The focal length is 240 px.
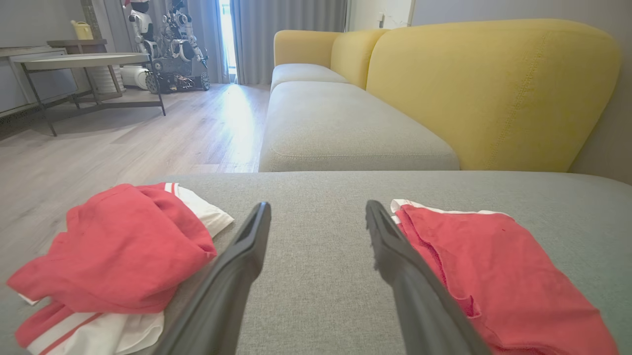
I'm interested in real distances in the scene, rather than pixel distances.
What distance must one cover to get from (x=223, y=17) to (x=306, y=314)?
3.88m

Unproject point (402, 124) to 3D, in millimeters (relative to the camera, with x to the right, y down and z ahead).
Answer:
(287, -210, 797)

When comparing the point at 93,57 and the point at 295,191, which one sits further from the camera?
the point at 93,57

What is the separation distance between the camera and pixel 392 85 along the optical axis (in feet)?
3.88

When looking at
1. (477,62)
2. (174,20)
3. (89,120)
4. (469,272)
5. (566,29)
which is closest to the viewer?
(469,272)

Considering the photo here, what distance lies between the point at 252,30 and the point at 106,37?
5.579ft

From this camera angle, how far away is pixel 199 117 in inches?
78.11

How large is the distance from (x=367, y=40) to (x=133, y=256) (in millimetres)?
1769

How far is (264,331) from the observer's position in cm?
19.8

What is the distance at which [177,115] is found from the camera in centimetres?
197.6

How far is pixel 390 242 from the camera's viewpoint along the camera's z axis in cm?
8.1

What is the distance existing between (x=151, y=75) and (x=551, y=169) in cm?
344.1

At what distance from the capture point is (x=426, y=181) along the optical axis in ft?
1.40

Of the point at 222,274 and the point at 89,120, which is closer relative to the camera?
the point at 222,274

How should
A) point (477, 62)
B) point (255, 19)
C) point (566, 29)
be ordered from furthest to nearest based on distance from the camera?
point (255, 19)
point (477, 62)
point (566, 29)

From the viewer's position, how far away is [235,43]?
3.19 meters

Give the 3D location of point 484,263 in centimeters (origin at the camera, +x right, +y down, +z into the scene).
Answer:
(14.6, 6.5, 20.6)

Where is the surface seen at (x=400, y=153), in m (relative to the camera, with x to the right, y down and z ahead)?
(0.224, -0.093, 0.643)

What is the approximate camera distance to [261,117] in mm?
2066

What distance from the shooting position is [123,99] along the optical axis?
2422 mm

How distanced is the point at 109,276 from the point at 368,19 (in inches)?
112.24

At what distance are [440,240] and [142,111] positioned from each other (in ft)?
8.42

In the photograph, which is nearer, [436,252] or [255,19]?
[436,252]
